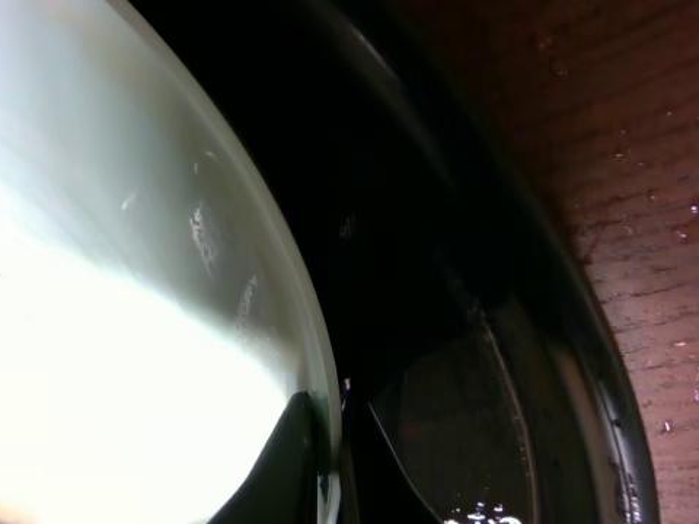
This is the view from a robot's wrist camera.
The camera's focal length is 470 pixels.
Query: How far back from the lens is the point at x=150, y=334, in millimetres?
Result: Approx. 102mm.
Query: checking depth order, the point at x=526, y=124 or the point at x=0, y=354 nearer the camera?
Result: The point at x=526, y=124.
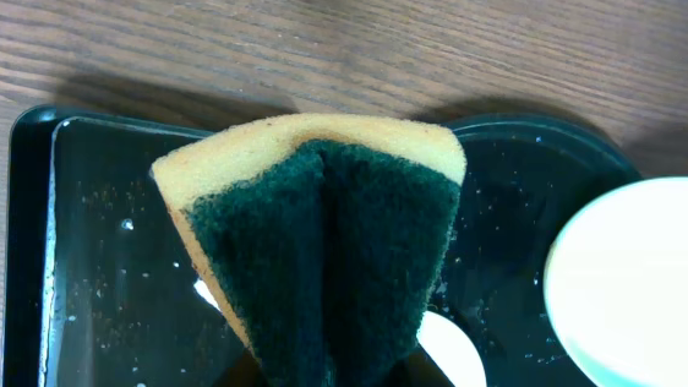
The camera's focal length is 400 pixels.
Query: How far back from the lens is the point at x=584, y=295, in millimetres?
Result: Approx. 345mm.
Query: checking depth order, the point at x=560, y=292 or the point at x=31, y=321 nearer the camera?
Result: The point at x=31, y=321.
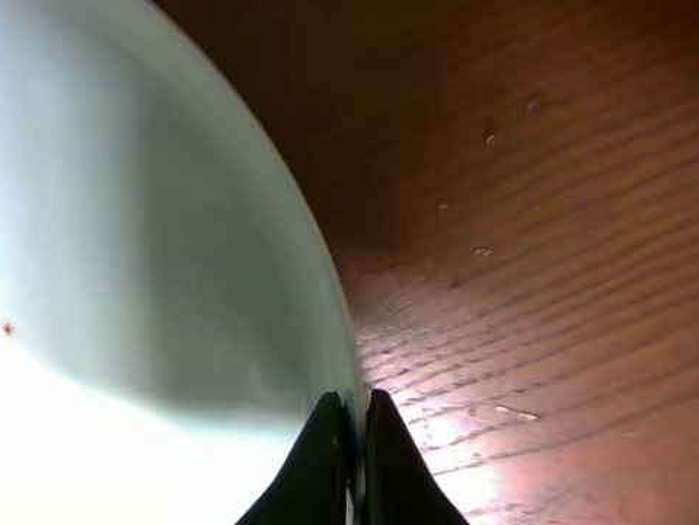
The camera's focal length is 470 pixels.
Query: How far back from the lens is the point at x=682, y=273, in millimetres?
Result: Approx. 127mm.
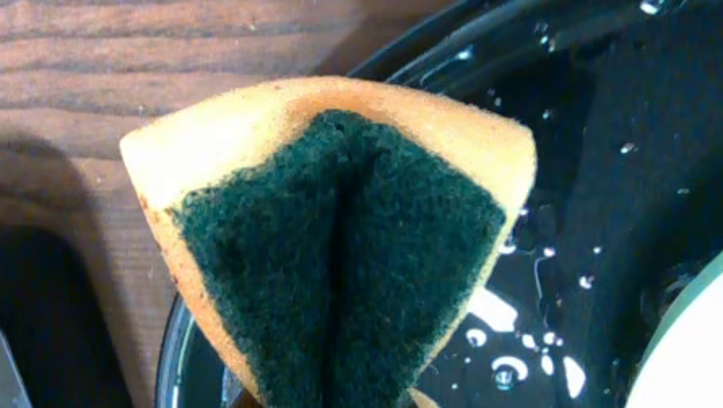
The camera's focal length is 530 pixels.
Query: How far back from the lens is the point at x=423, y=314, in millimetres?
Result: Approx. 68mm.
